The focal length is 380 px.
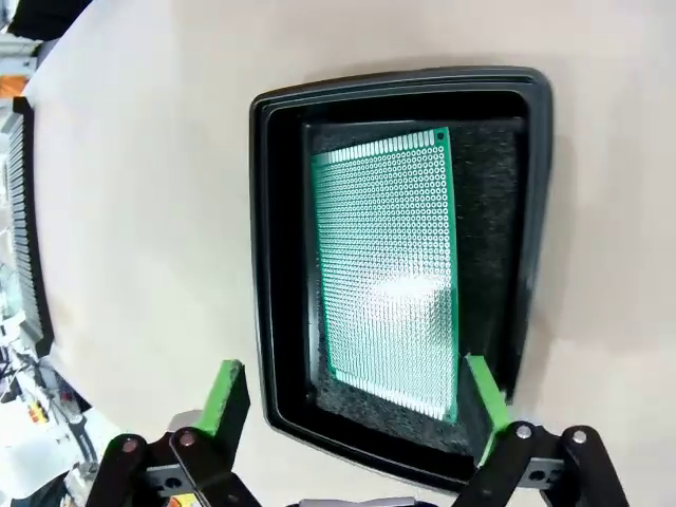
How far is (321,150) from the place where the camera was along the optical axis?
0.19 metres

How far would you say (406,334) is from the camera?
0.18 m

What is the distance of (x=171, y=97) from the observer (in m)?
0.26

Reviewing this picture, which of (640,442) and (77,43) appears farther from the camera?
(77,43)

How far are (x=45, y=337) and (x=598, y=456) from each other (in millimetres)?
794

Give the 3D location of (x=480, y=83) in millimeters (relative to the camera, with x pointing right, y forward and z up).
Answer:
(52, 125, 66)

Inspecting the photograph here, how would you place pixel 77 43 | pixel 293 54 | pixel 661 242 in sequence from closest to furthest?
pixel 661 242 → pixel 293 54 → pixel 77 43

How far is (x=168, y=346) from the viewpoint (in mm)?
321

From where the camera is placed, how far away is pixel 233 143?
9.06 inches

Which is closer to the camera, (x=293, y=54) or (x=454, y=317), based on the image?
(x=454, y=317)

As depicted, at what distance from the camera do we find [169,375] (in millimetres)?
332

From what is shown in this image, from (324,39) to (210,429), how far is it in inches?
7.49

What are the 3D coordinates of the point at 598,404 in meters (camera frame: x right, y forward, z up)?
(0.123, 0.143, -0.068)

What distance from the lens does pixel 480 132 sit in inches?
5.64

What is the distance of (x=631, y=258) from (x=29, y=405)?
256.3 centimetres

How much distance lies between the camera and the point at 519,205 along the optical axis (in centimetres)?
13.9

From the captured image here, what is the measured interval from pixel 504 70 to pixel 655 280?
0.354 ft

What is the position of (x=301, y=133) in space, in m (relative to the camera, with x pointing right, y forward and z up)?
(-0.020, 0.191, 0.067)

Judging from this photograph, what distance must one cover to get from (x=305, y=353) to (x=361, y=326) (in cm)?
4.5

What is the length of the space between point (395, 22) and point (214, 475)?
196 mm

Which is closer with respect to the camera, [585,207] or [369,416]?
[585,207]

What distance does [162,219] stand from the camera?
0.29m

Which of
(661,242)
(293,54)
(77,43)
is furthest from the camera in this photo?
(77,43)
